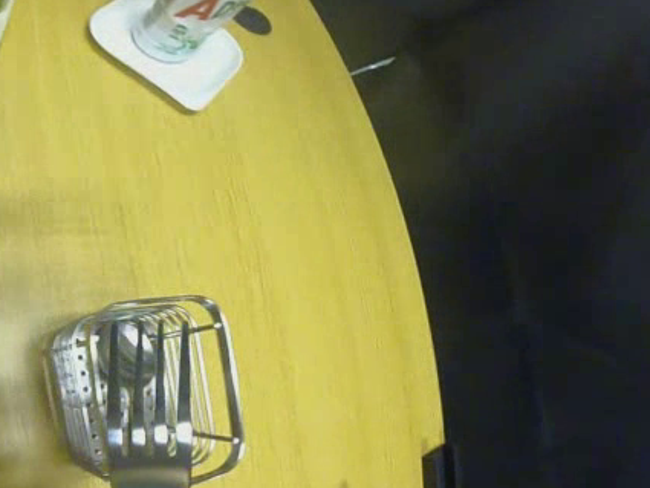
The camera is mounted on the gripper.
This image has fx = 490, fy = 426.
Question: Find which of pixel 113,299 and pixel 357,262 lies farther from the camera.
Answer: Pixel 357,262

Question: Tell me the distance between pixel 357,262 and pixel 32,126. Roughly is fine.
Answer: About 0.32m

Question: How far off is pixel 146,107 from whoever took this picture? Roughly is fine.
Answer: About 0.38m

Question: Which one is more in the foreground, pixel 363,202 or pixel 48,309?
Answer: Pixel 48,309

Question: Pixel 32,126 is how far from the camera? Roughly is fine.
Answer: About 0.31m

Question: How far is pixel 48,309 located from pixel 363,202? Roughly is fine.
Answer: About 0.35m

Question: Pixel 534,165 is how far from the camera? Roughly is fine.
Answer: About 0.66m

